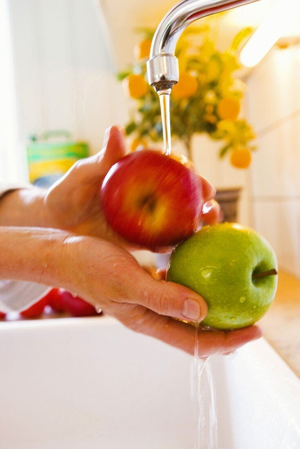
(1) Determine whether the green apple located at column 227, row 273 is wider than 10 cm. True or false?
Solution: False.
(2) Determine whether the red apple located at column 152, row 198 is wider than 20 cm. True or false?
Solution: False.
(3) Length of the orange fruit on plant located at column 184, row 86 (longest side)? Use centimetres.
Solution: ~3.8 cm.
